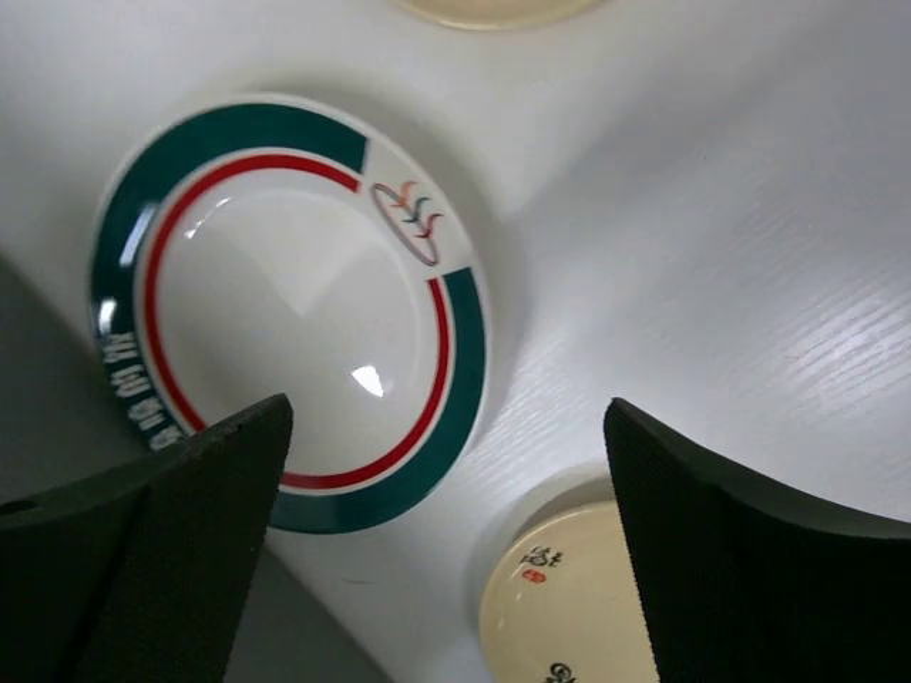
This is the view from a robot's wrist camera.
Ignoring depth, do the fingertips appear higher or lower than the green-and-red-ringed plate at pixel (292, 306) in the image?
lower

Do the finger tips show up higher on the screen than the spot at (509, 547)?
yes

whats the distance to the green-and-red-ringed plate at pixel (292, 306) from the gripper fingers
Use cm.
14 centimeters

